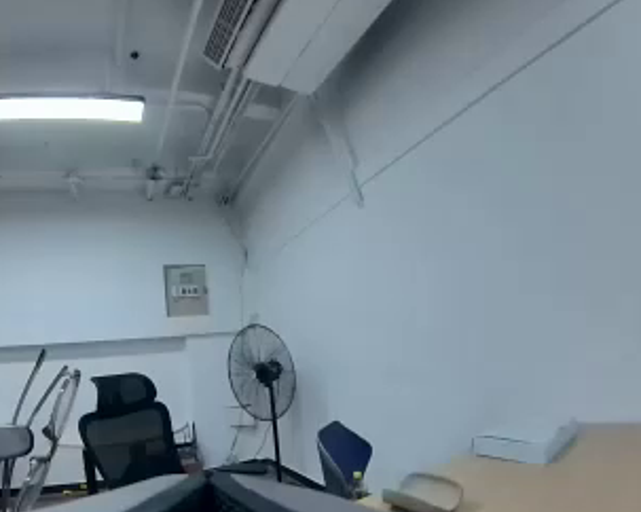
Please tell me the depth of the surface at (x=305, y=367) as seen from the camera.

About 2.45 m from the camera.

Please tell me the depth of the surface at (x=96, y=210) as seen from the camera.

About 2.67 m from the camera.

Please tell me the depth of the surface at (x=314, y=257) as seen from the camera.

About 2.46 m from the camera.

Please tell me the depth of the surface at (x=189, y=318) as seen from the camera.

About 2.89 m from the camera.

Please tell me the depth of the surface at (x=388, y=174) as seen from the camera.

About 1.94 m from the camera.

